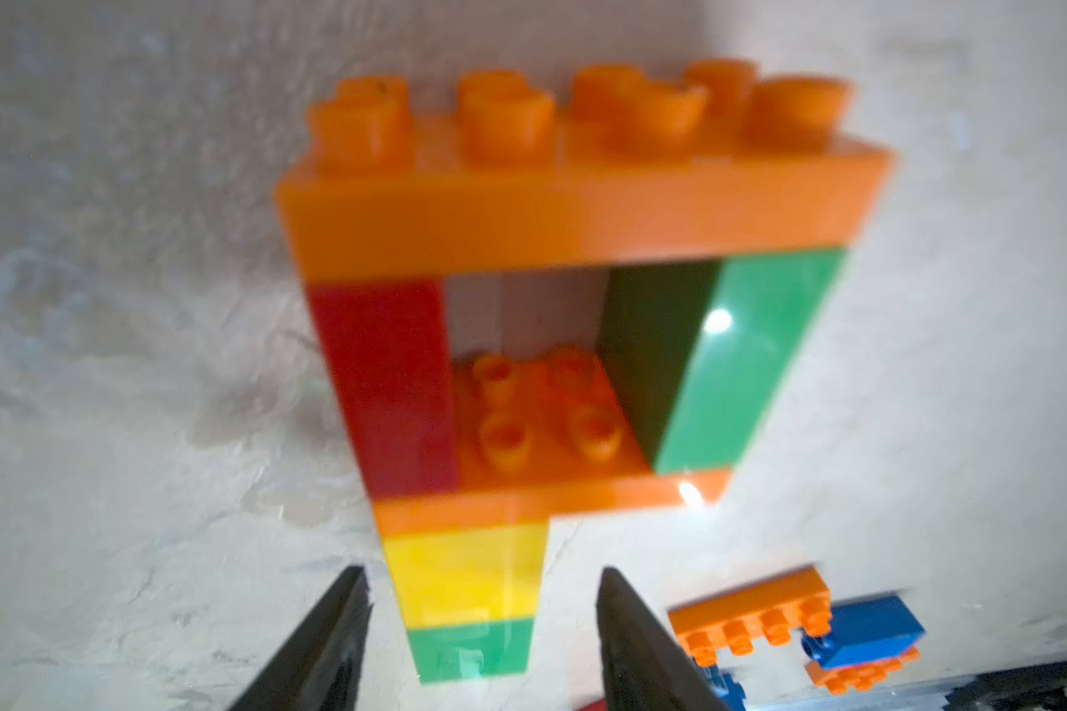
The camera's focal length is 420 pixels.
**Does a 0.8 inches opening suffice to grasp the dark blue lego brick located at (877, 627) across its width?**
No.

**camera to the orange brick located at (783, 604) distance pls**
Roughly 171 millimetres.

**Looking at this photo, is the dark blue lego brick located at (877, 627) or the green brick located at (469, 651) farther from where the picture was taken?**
The dark blue lego brick.

